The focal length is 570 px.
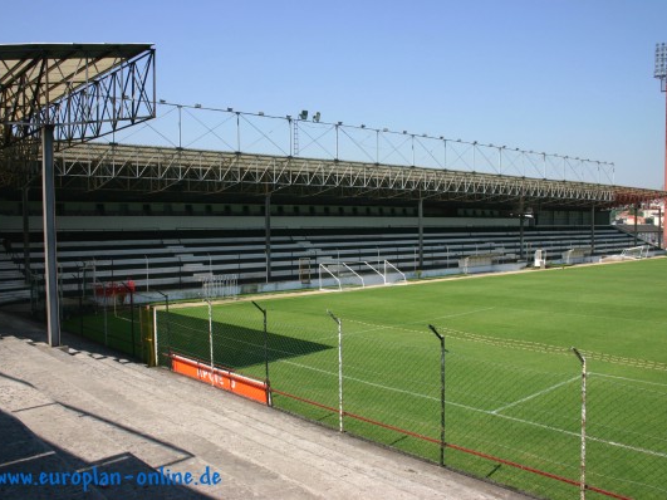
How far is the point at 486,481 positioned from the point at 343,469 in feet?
5.83

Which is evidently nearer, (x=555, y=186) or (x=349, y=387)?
(x=349, y=387)

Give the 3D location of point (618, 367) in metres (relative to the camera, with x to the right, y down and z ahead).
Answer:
(6.66, 2.75, 13.43)

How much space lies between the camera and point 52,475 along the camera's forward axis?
207 inches

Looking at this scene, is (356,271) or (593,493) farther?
(356,271)

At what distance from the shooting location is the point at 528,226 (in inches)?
2610

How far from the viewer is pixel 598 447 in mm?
8447

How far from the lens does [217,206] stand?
4242 cm

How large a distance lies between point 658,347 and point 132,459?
48.1 feet

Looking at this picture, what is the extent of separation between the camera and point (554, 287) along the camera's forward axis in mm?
31952

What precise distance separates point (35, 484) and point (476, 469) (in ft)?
17.5

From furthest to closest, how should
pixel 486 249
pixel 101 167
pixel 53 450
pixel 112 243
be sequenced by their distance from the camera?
pixel 486 249
pixel 112 243
pixel 101 167
pixel 53 450

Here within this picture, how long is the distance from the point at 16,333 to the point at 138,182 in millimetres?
17432

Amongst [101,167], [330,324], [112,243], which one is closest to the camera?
[330,324]

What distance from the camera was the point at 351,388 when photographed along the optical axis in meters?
11.5

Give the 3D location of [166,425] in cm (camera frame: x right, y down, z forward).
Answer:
(-250, 262, 841)

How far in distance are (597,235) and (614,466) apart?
6796cm

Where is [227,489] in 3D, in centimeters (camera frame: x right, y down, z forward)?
(-111, 252, 595)

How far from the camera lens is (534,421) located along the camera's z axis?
31.3ft

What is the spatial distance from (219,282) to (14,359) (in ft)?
60.2

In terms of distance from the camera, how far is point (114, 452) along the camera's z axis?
6.55 metres

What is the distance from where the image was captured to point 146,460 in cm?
666

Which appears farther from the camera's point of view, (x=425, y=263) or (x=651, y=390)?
(x=425, y=263)
